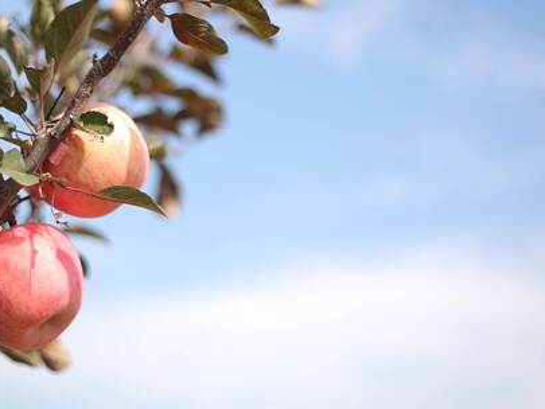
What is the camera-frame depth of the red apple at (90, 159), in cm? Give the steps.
Opposite edges: (129, 115), (60, 211)
True size across the view: about 7.9 cm
Size in pixels = sqrt((129 - 60)^2 + (211 - 115)^2) = 118 px
Focal length: about 1670 px
Distance = focal length * true size / size in pixels = 1670 * 7.9 / 118 = 111.8 cm
